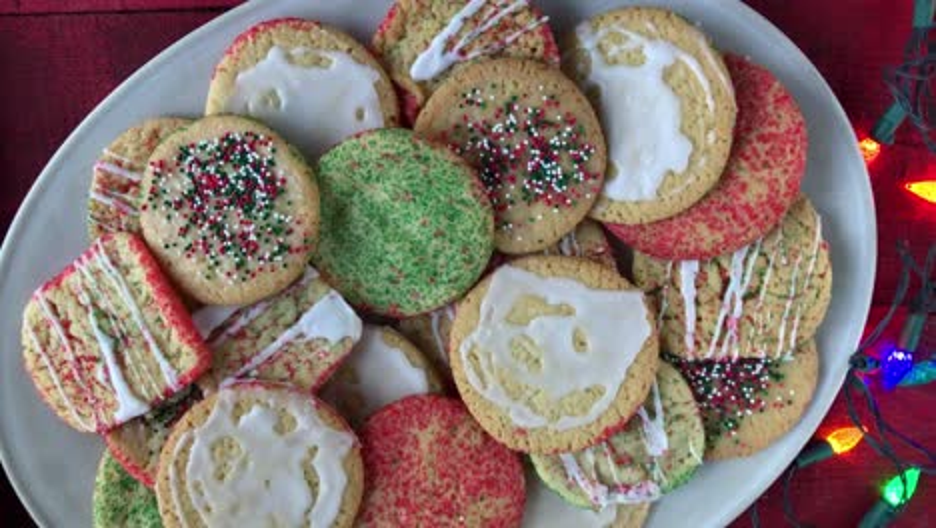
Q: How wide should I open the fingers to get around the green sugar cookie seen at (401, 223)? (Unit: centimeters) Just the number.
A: 6.9
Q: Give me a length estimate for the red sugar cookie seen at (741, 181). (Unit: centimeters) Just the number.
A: 7.3
